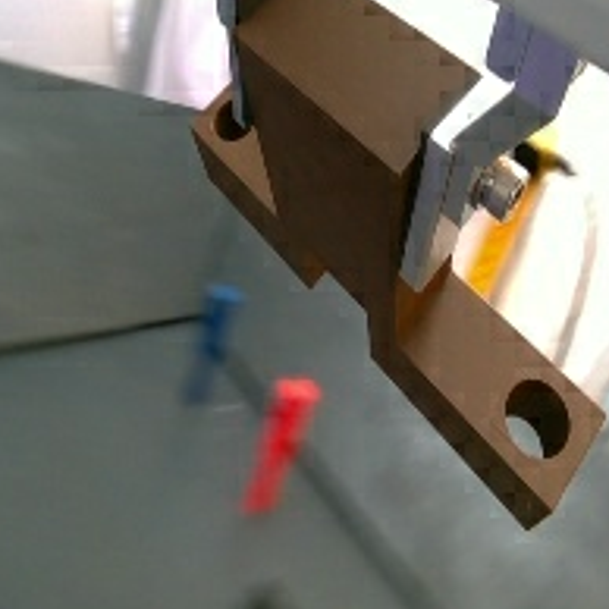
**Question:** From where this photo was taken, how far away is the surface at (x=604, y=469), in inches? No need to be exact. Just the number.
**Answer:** 18

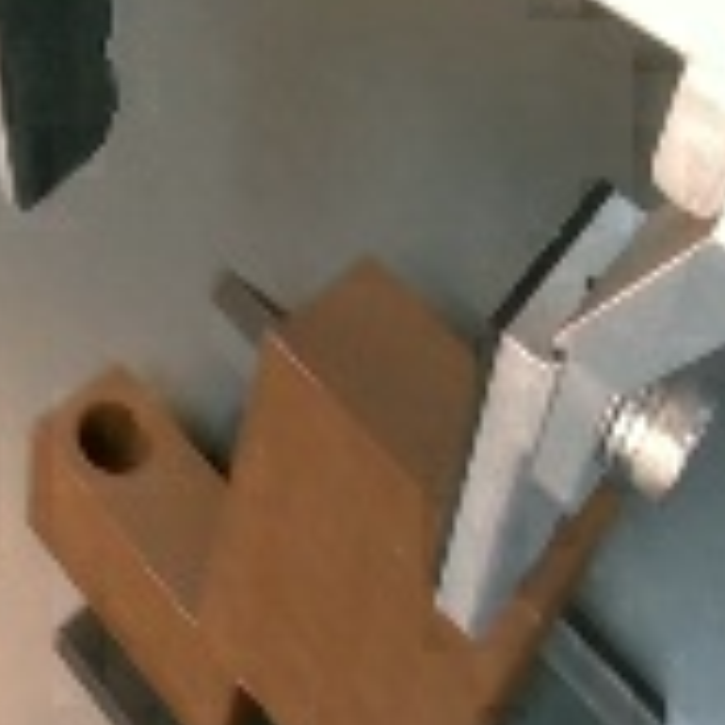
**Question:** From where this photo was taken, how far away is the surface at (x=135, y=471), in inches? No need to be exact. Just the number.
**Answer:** 11

